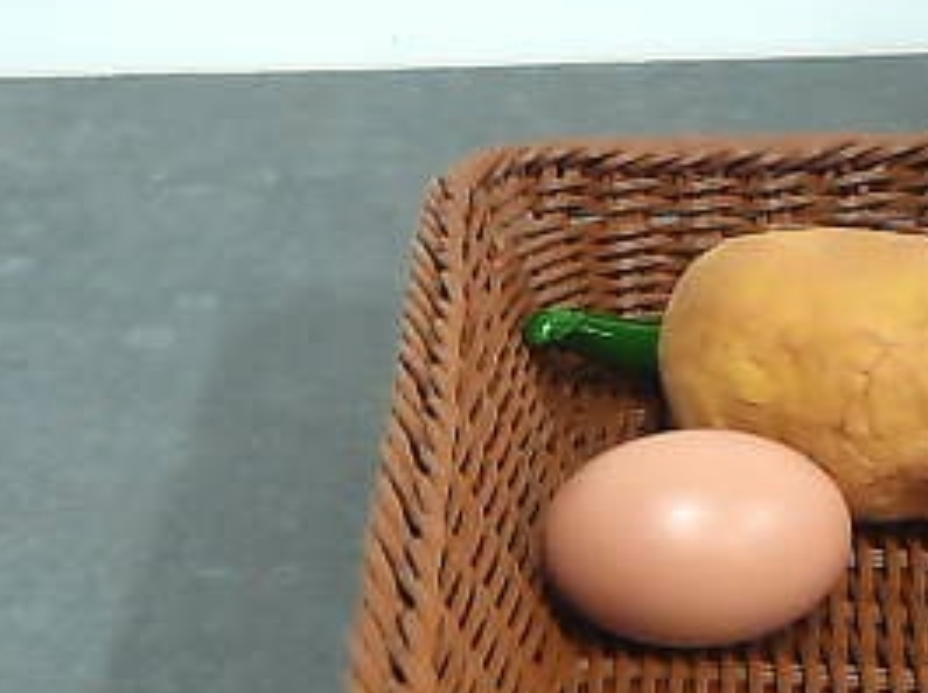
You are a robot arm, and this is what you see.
<question>Which side edge of the frame is the orange-tan lumpy fruit near (887, 369) farthest from: left or right?</question>
<answer>left</answer>
<question>Looking from the bottom of the picture upward, is the orange-tan lumpy fruit near (887, 369) seen earlier than the pale egg near (695, 533)?</question>
<answer>no</answer>
<question>Which side of centre, left or right, is the only one the pale egg near (695, 533) is present in?</question>
<answer>right</answer>
<question>For a loop over y counting down from height-1 in top-left-origin pixel coordinates, which is reached first, the pale egg near (695, 533) or the orange-tan lumpy fruit near (887, 369)?</question>
<answer>the pale egg</answer>
<question>Is the horizontal gap from the pale egg near (695, 533) to the right edge bigger than half the image width?</question>
<answer>no</answer>
